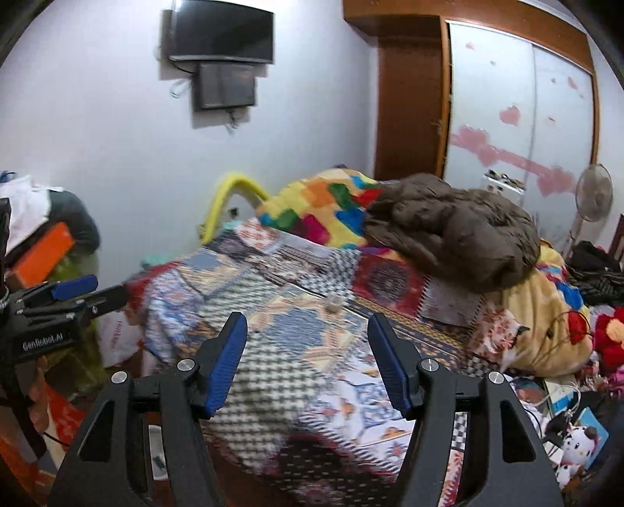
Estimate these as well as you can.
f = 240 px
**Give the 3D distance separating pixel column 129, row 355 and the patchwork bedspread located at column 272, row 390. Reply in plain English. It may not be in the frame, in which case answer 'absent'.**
Roughly 0.94 meters.

